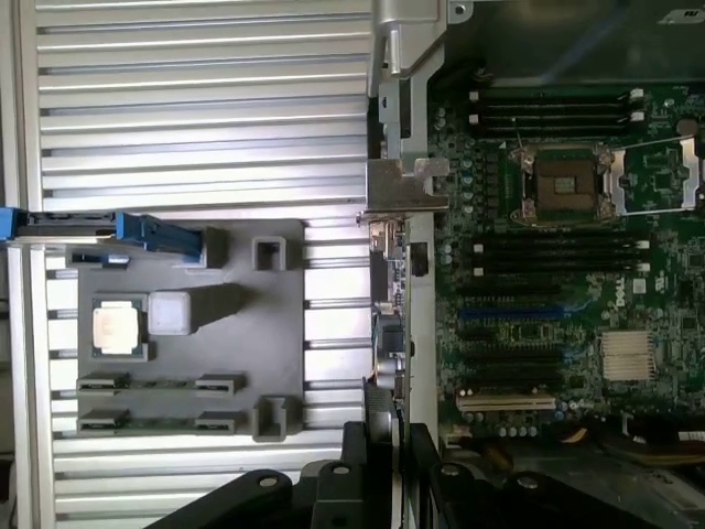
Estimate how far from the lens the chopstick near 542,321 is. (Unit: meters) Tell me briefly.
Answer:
There isn't a chopstick in this view.
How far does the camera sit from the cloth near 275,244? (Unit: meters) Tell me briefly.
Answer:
I can't tell, because I don't see any cloth.
motherboard visible?
Answer:
Yes.
What's the range from the camera to pixel 94,39? (Unit: meters) Tell me briefly.
Answer:
Approximately 0.426 m.
